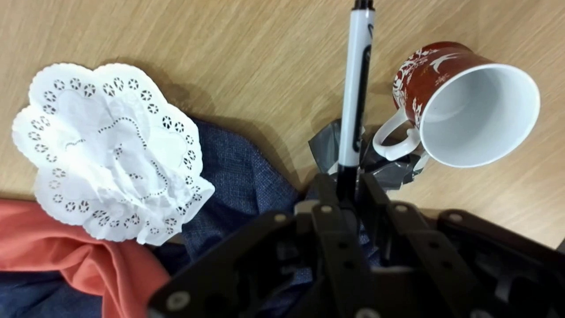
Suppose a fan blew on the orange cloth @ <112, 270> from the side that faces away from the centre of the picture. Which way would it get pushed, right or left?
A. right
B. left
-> A.
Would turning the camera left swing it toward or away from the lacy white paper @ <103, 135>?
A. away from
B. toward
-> B.
